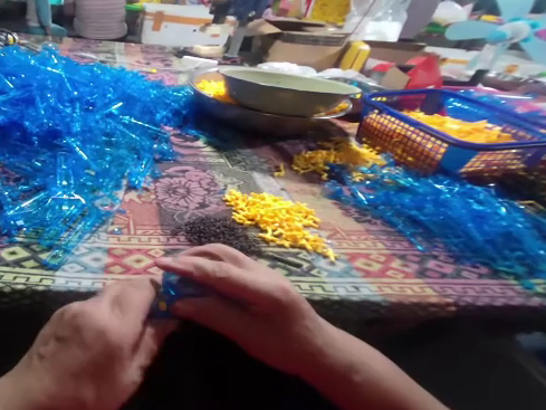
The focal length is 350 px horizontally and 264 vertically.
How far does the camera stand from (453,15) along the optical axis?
3287 mm

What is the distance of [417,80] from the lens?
1.002 metres

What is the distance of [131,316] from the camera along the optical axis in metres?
0.221

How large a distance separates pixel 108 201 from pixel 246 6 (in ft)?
3.338

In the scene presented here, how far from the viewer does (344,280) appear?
49.4cm

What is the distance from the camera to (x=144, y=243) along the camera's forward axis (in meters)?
0.418

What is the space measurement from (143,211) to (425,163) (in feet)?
1.706

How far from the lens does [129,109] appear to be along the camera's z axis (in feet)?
2.041

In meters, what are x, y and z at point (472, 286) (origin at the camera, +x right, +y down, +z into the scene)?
(0.209, 0.117, 0.566)

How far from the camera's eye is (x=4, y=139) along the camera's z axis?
1.512 ft

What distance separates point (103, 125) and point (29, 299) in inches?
15.57

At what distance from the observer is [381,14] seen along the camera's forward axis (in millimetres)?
1464

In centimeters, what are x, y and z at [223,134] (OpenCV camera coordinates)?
(-8.8, -18.5, 71.8)

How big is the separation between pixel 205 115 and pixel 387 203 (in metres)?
0.385

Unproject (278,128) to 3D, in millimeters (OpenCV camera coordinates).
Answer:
(15, -218, 810)

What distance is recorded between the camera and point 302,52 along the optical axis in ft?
4.209

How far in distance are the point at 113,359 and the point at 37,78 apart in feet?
1.903
